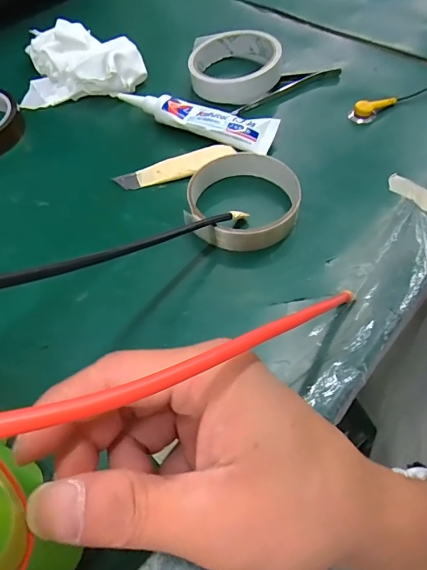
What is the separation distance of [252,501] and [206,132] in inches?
11.98

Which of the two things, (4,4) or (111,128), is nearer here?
(111,128)

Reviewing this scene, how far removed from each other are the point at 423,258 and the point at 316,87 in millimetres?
212

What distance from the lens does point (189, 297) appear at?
11.08 inches

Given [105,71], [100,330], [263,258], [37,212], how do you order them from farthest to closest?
[105,71]
[37,212]
[263,258]
[100,330]

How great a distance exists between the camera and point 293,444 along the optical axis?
5.44 inches

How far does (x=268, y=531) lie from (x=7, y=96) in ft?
1.352

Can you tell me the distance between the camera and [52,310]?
28.0 centimetres

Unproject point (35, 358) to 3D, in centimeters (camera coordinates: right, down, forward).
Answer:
(-11.1, 4.6, 25.9)

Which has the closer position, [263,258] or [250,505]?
[250,505]

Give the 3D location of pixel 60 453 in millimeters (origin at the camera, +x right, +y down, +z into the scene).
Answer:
(-57, 63, 156)

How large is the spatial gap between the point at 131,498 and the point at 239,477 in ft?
0.113

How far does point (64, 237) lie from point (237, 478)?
0.235 m

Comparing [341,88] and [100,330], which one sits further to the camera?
[341,88]

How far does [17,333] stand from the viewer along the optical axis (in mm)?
269

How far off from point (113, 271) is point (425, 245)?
0.715 feet

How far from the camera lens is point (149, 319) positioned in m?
0.272

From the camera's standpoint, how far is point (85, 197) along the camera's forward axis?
336 mm

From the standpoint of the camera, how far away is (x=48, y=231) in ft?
1.034

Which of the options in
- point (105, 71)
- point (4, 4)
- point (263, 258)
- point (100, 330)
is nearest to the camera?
point (100, 330)

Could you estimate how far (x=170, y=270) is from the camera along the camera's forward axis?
29.0cm

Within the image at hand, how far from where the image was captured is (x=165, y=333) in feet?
0.871

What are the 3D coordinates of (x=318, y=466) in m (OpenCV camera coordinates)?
(0.035, 0.061, 0.139)
